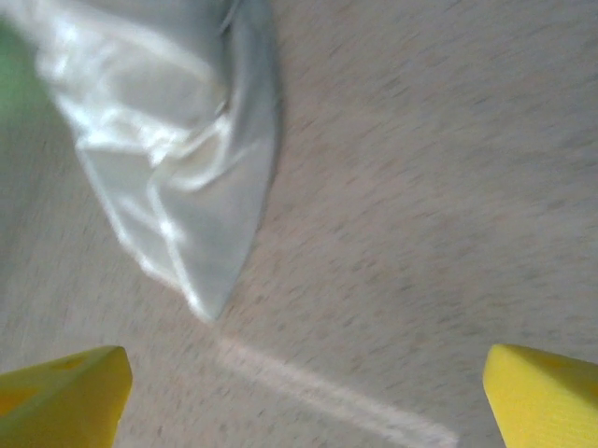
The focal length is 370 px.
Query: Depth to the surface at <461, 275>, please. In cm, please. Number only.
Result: 20.1
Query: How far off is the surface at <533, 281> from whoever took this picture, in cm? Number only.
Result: 18.8
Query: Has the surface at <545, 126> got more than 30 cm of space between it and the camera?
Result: no
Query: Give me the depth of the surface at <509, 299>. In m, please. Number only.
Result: 0.192
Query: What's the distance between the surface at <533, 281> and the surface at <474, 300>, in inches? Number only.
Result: 1.2
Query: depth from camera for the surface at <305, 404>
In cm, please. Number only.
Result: 23.4
